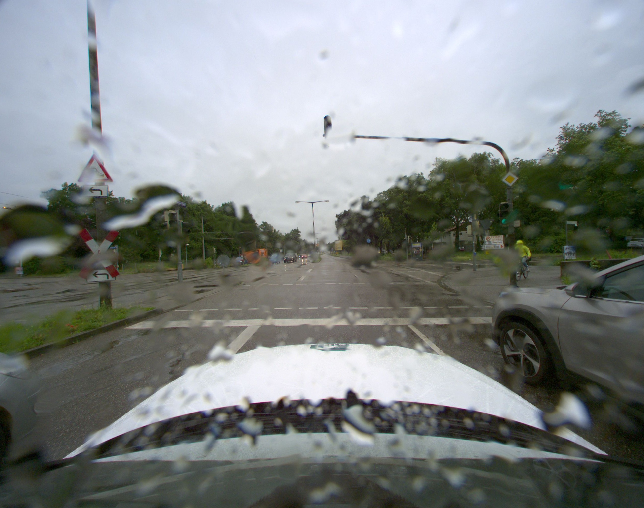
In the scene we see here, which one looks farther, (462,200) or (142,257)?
(462,200)

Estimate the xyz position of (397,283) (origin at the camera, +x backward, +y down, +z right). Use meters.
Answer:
(-11.53, 1.44, 3.38)

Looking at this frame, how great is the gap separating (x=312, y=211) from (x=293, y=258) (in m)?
10.00

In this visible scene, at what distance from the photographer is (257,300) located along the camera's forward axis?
7988 mm

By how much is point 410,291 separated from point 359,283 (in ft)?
8.64

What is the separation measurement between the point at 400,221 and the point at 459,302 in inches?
1497

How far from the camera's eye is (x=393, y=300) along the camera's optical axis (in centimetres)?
763

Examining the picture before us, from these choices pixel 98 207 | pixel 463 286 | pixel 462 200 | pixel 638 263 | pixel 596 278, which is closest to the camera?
pixel 638 263

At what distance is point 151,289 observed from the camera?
6727 millimetres

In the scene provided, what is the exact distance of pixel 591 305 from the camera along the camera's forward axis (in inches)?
81.3

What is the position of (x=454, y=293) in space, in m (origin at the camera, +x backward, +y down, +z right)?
(-8.92, 1.49, 4.72)

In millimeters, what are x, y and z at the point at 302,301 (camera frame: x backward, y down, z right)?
(-7606, 1517, -744)

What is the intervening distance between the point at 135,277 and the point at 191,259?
168 ft

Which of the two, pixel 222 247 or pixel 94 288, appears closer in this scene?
pixel 94 288

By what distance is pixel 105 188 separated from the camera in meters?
6.32

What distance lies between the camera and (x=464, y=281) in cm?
1154

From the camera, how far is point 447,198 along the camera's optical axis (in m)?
41.5

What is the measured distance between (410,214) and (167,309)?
47.5 meters

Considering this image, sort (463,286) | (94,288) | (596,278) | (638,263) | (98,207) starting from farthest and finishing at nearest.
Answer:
(98,207), (463,286), (94,288), (596,278), (638,263)

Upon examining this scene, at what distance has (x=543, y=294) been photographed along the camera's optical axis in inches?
102

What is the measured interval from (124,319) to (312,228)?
34.3 metres

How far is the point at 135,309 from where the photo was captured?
6373mm

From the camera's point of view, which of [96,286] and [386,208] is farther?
[386,208]
